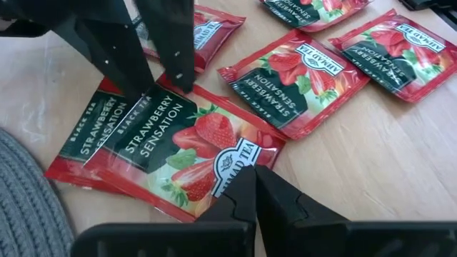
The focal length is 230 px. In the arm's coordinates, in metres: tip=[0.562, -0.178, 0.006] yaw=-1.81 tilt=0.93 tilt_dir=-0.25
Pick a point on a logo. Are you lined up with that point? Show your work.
Logo: pixel (239, 158)
Where the gripper would land if lowered vertically: (250, 178)
Offset right in the picture ≈ -0.006 m
Offset up in the picture ≈ 0.008 m
Picture right, in the arm's axes = (cos(yaw), sin(yaw)) = (cos(-1.81), sin(-1.81)) = (-0.237, -0.972)
Picture up, in the arm's axes = (-sin(yaw), cos(yaw)) = (0.972, -0.237)
Move = offset right × picture right + offset up × picture up = -0.006 × (-0.237, -0.972) + 0.008 × (0.972, -0.237) = (0.009, 0.004) m
New position = tip + move = (0.562, -0.178) + (0.009, 0.004) = (0.571, -0.174) m
Distance to move = √(0.009² + 0.004²) = 0.010 m
Lined up (within 0.02 m)? 0.010 < 0.02, so yes
